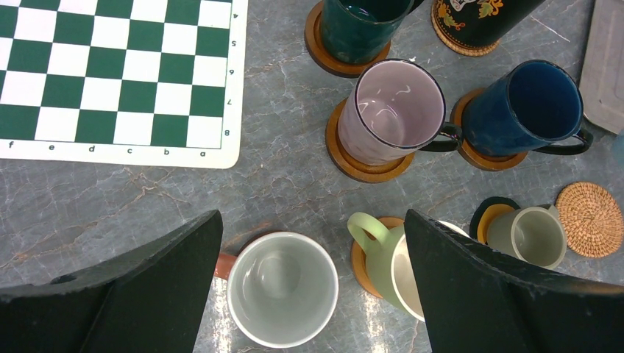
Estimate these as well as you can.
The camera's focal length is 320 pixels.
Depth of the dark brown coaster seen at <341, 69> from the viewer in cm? 38.3 cm
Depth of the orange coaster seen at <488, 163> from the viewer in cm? 39.0 cm
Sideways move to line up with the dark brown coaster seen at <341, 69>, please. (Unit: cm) 3.2 cm right
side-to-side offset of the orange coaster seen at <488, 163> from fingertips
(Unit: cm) 21.3 cm right
